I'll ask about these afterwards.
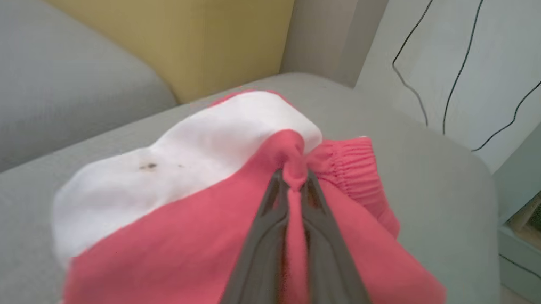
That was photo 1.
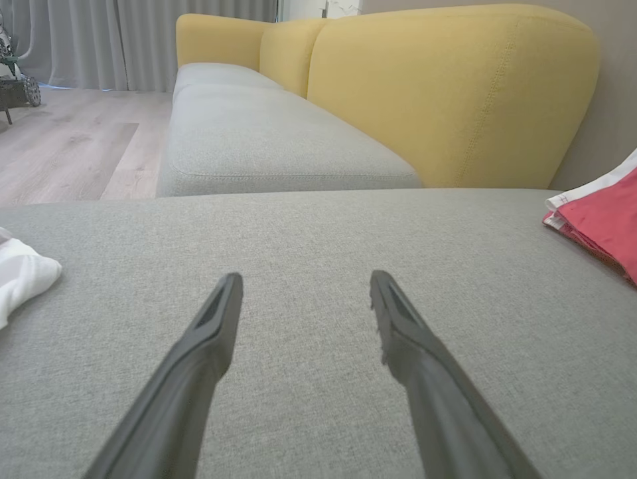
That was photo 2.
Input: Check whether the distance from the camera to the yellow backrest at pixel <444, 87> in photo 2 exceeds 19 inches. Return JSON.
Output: {"value": true}
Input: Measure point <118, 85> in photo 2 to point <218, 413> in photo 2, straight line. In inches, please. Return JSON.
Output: {"value_in": 134.5}
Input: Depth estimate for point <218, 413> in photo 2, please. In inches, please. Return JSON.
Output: {"value_in": 6.8}
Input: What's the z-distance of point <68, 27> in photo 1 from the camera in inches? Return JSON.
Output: {"value_in": 27.9}
